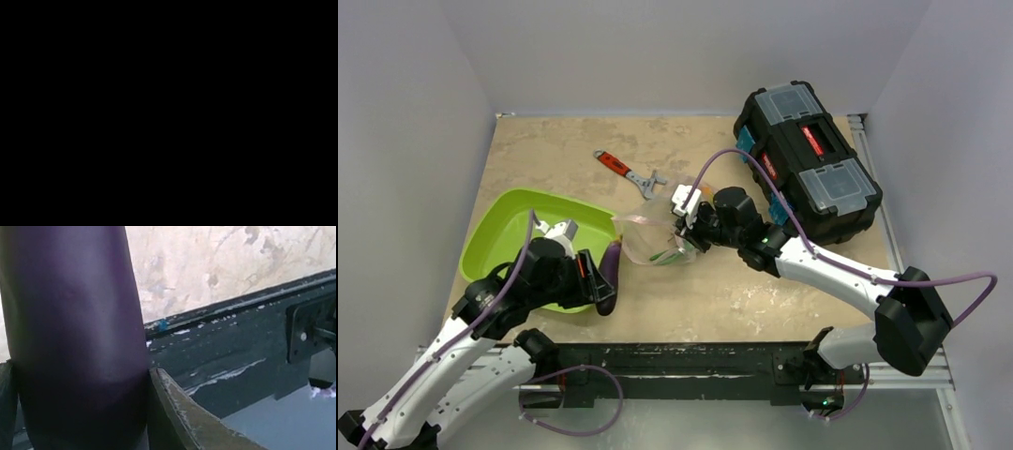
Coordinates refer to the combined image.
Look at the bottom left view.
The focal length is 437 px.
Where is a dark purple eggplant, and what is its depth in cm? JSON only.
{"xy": [64, 258], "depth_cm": 12.5}
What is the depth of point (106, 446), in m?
0.136
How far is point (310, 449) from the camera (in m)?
0.589
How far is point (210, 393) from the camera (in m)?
0.438
